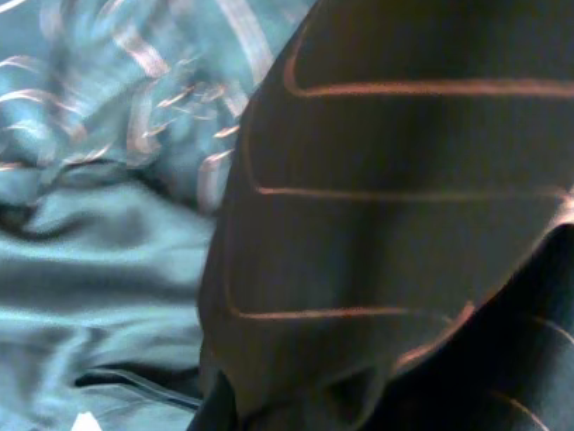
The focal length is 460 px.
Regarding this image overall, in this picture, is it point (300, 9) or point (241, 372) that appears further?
point (300, 9)

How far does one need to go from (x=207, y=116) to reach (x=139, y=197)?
0.147ft

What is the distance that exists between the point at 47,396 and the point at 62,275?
0.075 metres

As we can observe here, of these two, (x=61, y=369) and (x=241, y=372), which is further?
(x=61, y=369)

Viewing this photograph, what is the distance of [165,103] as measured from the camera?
6.56 inches

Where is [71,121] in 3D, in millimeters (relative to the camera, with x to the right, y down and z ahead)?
(-86, -37, 176)

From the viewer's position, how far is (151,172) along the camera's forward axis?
176mm

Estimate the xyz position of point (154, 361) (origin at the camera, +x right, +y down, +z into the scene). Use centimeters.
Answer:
(-6.3, 6.9, 21.2)

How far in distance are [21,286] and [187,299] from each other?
8.6cm

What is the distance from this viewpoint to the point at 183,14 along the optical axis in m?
0.155

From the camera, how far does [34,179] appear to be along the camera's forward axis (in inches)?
7.38

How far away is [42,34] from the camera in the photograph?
170mm

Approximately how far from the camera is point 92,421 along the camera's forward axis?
0.234 metres

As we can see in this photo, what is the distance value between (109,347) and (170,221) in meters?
0.079

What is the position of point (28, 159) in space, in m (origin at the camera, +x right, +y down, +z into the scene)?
(-0.109, -0.024, 0.186)

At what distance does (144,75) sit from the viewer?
6.47 inches

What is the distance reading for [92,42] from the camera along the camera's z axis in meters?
0.164

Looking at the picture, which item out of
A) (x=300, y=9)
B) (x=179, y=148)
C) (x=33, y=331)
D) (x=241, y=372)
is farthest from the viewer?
(x=33, y=331)

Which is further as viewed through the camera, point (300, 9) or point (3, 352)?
point (3, 352)

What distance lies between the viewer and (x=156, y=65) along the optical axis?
0.162 meters

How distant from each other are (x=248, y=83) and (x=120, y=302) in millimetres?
115

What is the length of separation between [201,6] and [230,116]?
37mm

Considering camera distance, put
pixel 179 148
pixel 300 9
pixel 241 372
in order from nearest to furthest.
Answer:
pixel 241 372 → pixel 300 9 → pixel 179 148
